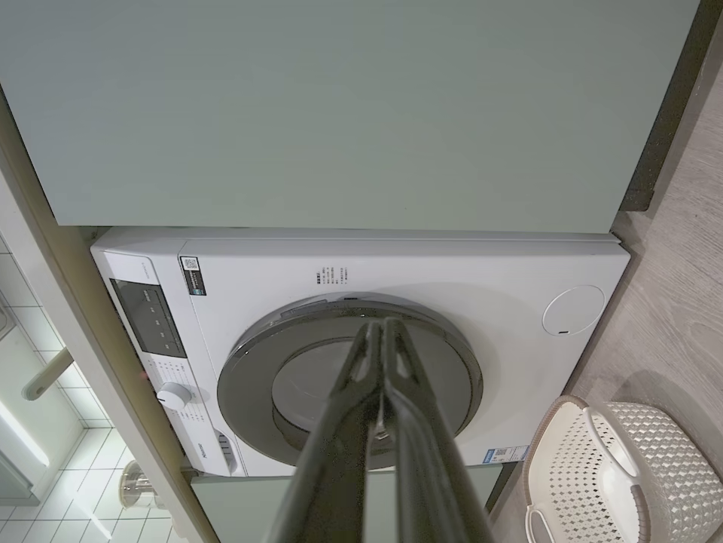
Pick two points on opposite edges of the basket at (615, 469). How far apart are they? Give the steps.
Actual size: about 29.2 cm
Edges: (526, 469), (712, 469)
Size in the image = 712 - 526 = 186 px
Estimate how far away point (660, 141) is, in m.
0.512
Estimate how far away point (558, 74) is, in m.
0.430
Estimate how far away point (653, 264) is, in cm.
57.1
